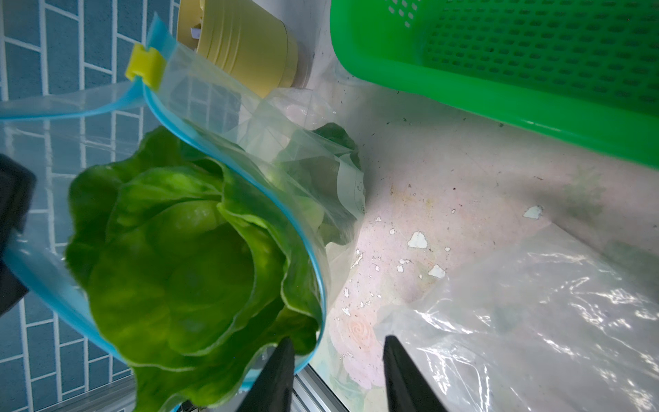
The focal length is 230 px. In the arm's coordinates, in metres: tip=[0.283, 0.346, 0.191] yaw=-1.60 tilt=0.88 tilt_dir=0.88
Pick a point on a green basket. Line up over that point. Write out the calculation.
Green basket: pixel (552, 66)
Going straight down, the gripper lands at: (460, 275)
Gap right in the picture ≈ 0.066 m
Gap up in the picture ≈ 0.158 m
Picture right, in the arm's axes = (cos(yaw), sin(yaw)) = (cos(-1.60), sin(-1.60)) = (-0.029, -1.000)
Picture up, in the arm's axes = (-sin(yaw), cos(yaw)) = (1.000, -0.029)
Move = gap right × picture right + gap up × picture up = 0.066 × (-0.029, -1.000) + 0.158 × (1.000, -0.029) = (0.156, -0.071) m
New position = tip + move = (0.283, 0.346) + (0.156, -0.071) = (0.439, 0.275) m
Length of the move = √(0.156² + (-0.071)²) = 0.171 m
Lined up to begin with (within 0.02 m)? 0.171 ≥ 0.02, so no
